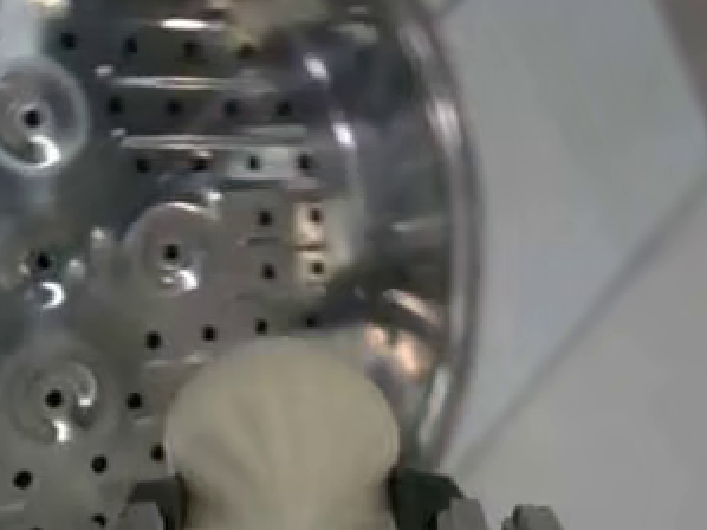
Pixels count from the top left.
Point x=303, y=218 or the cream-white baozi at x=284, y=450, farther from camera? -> point x=303, y=218
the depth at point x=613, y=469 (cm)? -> 53.7
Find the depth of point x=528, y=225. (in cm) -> 62.3
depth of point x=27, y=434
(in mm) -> 279
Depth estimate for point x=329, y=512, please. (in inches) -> 8.4
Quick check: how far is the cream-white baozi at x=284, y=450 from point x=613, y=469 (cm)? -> 38.2
